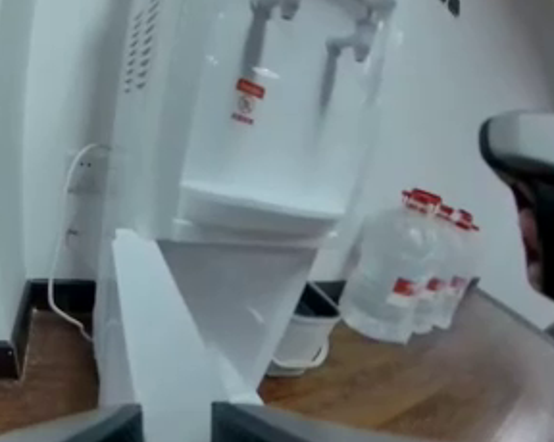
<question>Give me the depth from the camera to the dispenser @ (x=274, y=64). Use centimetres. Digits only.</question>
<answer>31.3</answer>
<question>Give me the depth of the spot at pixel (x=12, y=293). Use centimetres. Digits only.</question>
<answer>36.8</answer>
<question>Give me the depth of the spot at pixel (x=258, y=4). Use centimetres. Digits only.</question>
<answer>27.5</answer>
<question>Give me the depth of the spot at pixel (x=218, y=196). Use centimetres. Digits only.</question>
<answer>26.5</answer>
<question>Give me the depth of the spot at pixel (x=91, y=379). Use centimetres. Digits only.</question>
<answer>43.1</answer>
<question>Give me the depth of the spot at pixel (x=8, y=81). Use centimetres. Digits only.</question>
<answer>29.5</answer>
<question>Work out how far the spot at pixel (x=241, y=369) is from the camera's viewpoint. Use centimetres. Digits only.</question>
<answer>51.5</answer>
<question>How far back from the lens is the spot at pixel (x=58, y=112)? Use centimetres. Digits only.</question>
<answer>47.0</answer>
